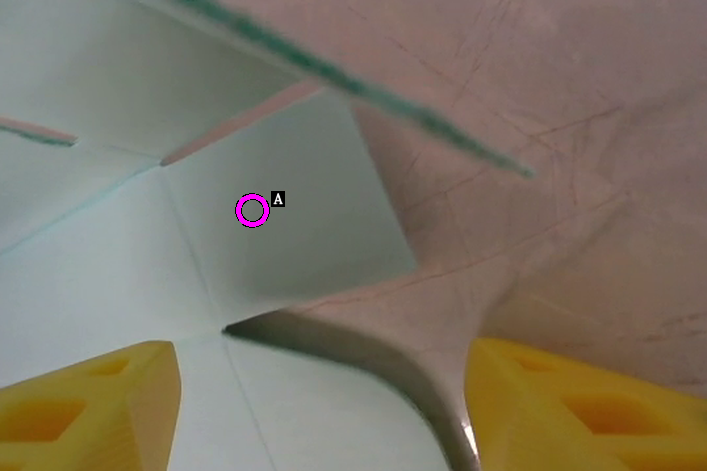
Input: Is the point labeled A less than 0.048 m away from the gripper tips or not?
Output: yes
